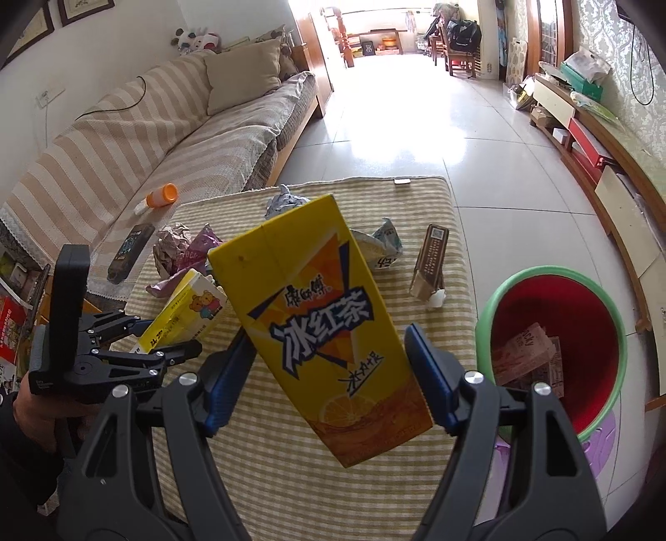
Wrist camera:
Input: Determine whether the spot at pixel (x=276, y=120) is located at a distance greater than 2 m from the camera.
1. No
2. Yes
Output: 1
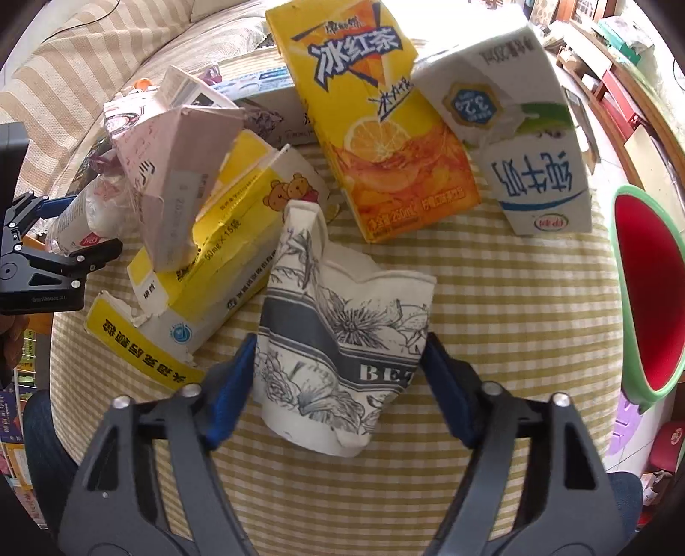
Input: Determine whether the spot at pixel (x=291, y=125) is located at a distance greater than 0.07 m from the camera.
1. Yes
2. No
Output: 1
